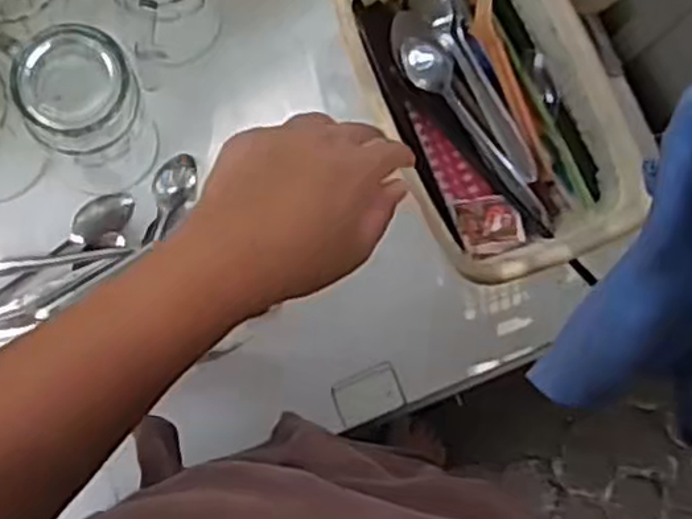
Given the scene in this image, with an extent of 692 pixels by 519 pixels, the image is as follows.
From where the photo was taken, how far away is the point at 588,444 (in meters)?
1.470

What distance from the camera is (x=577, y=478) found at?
4.779 feet

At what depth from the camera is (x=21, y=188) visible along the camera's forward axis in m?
0.587

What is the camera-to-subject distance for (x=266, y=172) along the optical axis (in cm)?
40.4

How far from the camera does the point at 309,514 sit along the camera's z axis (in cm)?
30.1

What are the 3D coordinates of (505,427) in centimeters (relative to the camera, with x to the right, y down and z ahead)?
(26.1, 27.6, 147.1)

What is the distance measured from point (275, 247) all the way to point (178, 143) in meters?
0.226

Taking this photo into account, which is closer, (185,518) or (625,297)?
(185,518)

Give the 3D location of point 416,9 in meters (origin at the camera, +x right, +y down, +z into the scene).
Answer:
(0.050, -0.177, 0.610)

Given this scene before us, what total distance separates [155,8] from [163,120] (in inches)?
4.06

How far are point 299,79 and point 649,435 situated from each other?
3.645 feet

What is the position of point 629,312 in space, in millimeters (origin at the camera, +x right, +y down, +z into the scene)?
(121, 22, 382)

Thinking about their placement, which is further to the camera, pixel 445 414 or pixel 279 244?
pixel 445 414

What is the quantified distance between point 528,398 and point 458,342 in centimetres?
90.9

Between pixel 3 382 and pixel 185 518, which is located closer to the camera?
pixel 185 518

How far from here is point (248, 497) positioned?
1.026 feet

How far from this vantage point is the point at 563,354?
0.411 metres

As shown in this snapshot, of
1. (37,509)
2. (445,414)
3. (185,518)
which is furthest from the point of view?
(445,414)

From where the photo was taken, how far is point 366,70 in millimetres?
566

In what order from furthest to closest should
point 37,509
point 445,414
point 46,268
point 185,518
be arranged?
point 445,414 → point 46,268 → point 37,509 → point 185,518

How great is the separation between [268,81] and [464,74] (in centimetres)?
13.9

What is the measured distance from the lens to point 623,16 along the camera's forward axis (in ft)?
2.110

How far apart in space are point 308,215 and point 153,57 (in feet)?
0.800
